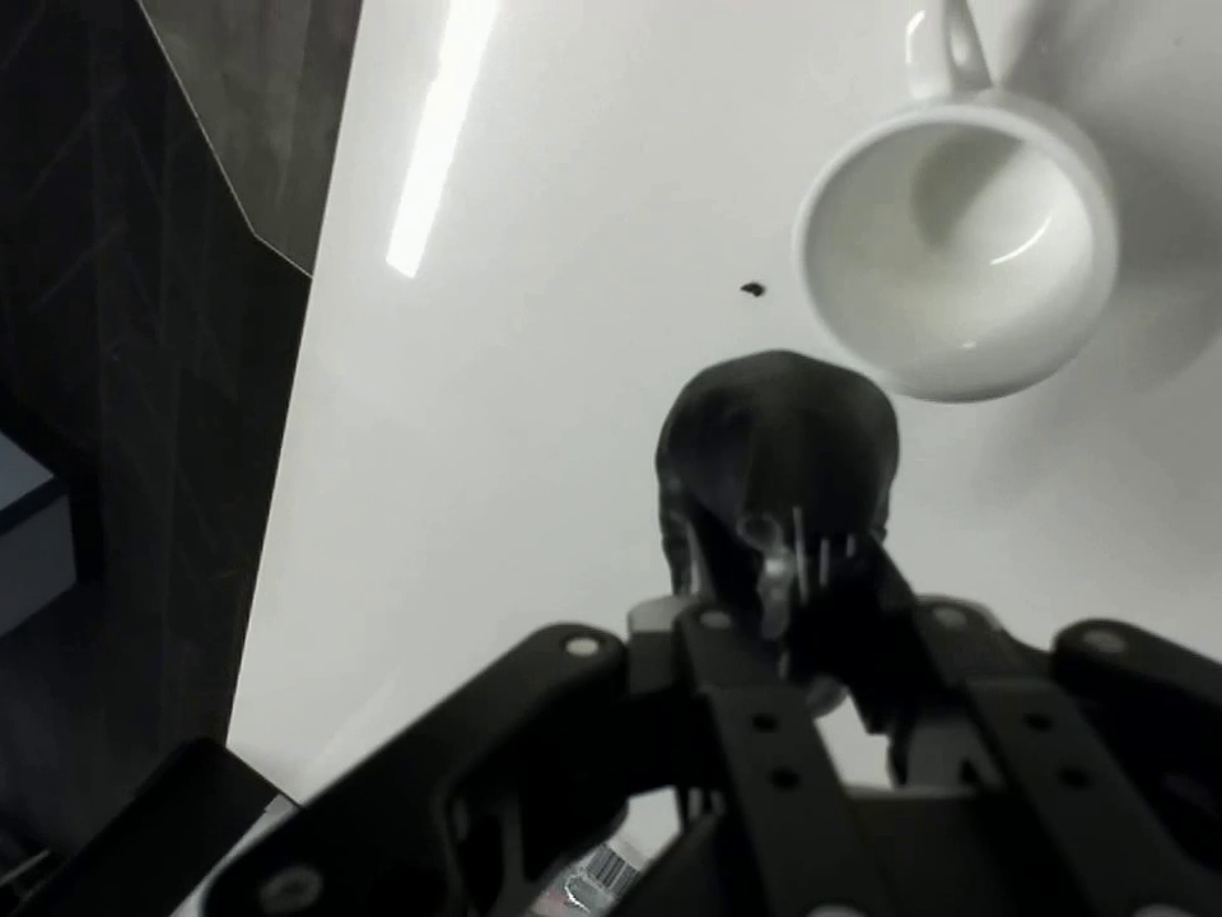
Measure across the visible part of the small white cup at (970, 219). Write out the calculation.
Physical size ≈ 5.6 cm
Edge pixels: (843, 150), (1109, 295)
Apparent size = √((1109 - 843)² + (295 - 150)²) = 303 px
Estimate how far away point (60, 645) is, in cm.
335.2
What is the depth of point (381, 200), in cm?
31.5
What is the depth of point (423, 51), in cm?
27.3
